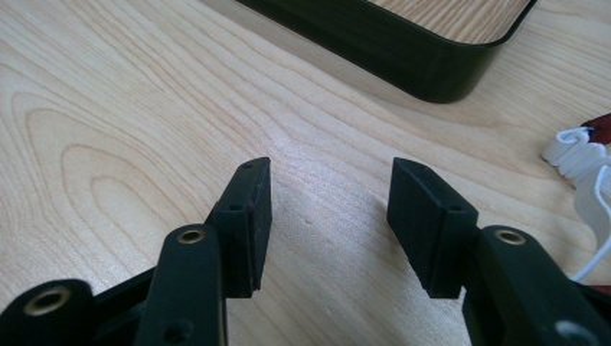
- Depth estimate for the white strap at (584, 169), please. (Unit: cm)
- 10.9cm.
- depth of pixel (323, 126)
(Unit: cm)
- 13.0cm.
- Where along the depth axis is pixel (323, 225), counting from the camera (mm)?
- 108mm.
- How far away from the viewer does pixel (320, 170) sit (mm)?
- 119mm.
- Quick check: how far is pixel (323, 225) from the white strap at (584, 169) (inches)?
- 3.7in.
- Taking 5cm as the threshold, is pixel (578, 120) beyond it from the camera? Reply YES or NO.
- YES.
